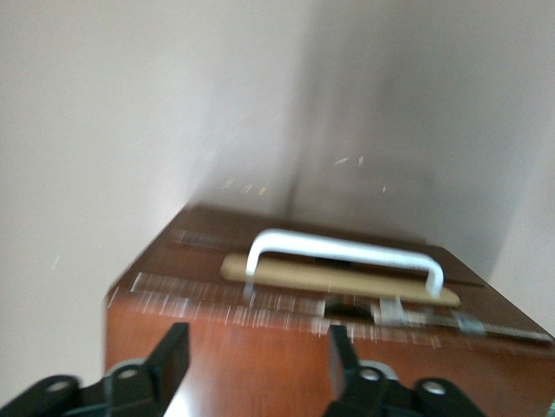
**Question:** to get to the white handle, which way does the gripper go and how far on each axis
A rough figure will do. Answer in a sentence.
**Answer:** The three-part move needed to put the fingertips on the white handle is 0.00 meters right, 0.03 meters up and 0.11 meters forward.

